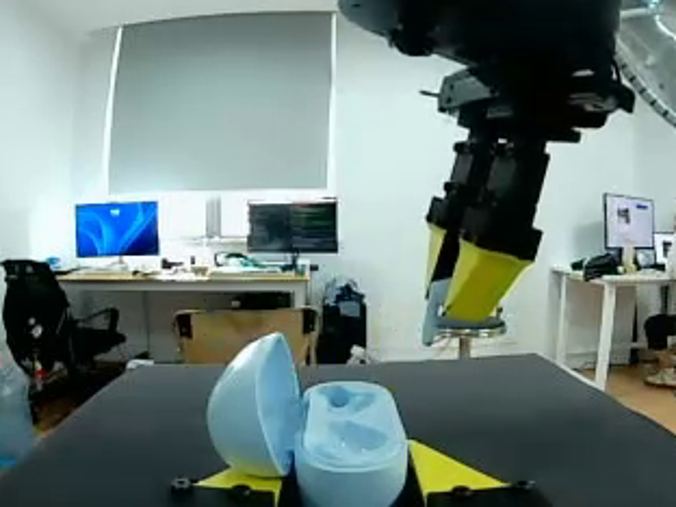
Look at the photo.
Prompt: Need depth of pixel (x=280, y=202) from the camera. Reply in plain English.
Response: The camera is 2.66 metres from pixel (x=280, y=202).

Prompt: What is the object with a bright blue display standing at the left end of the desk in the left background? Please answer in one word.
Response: Monitor

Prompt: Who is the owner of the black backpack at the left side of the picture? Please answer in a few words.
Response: The photo cannot show that.

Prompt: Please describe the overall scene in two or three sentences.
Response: A light blue earbud case stands open at the bottom of the view, held between yellow gripper fingers above a dark tabletop. Another robotic gripper with yellow fingertips reaches down from the upper right, holding a small light blue item. Behind them is a white-walled room with desks, computer screens, chairs and a large grey window blind.

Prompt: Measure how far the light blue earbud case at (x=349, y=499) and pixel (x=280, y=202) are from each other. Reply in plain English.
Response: It's about 2.62 metres.

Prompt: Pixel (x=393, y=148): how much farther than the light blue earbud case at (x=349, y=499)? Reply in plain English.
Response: Approximately 2.72 metres.

